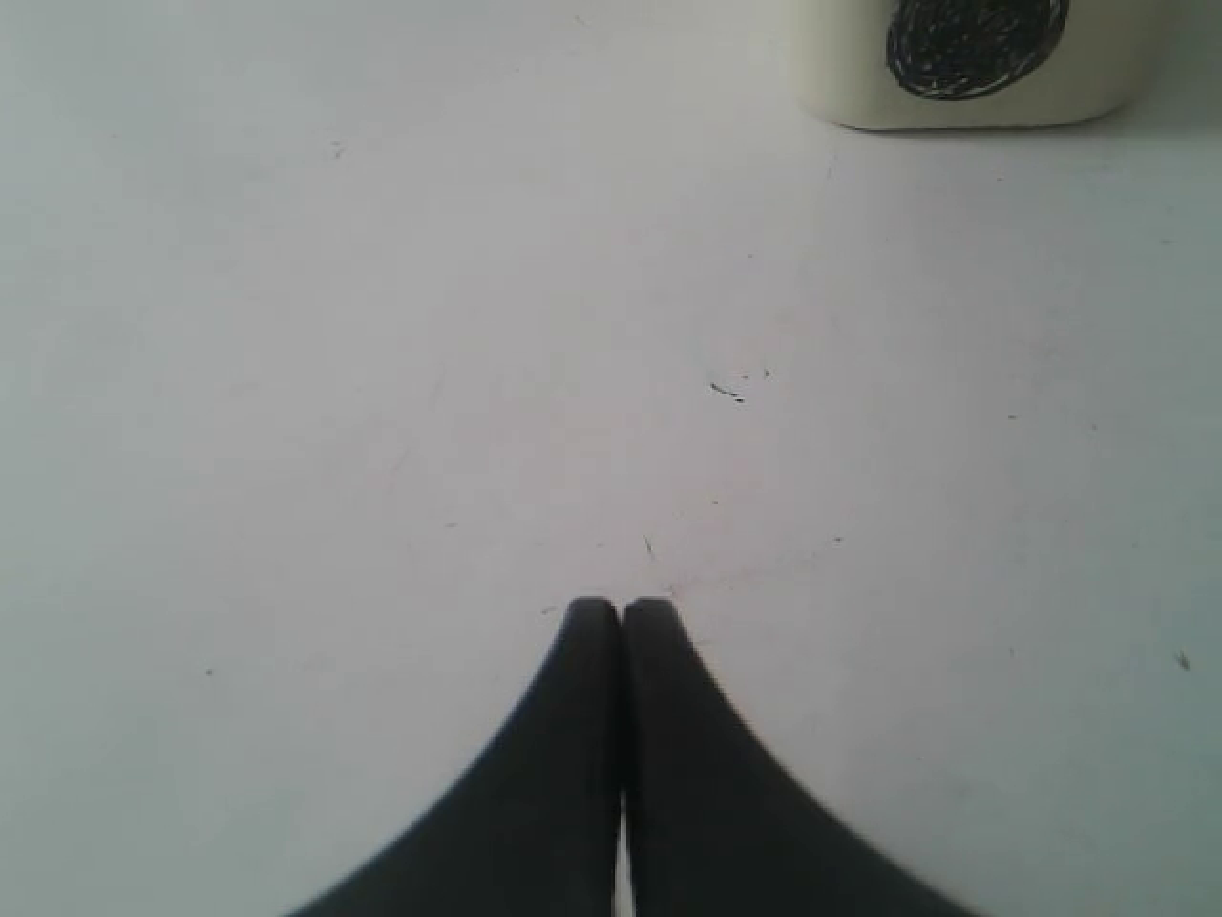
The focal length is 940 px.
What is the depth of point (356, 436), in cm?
32.5
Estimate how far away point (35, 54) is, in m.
0.588
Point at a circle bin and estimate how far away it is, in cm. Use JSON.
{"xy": [972, 60], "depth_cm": 38.4}
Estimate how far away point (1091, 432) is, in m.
0.297
